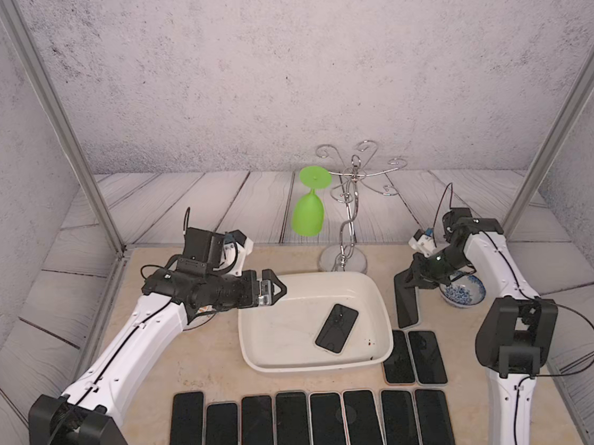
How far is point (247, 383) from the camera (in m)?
0.945
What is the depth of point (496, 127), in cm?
99.0
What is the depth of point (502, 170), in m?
1.074
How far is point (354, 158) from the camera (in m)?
0.925
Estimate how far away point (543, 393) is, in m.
0.929
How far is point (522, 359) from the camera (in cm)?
64.4
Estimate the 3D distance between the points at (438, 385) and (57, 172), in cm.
104.2
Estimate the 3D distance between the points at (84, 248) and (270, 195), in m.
0.529
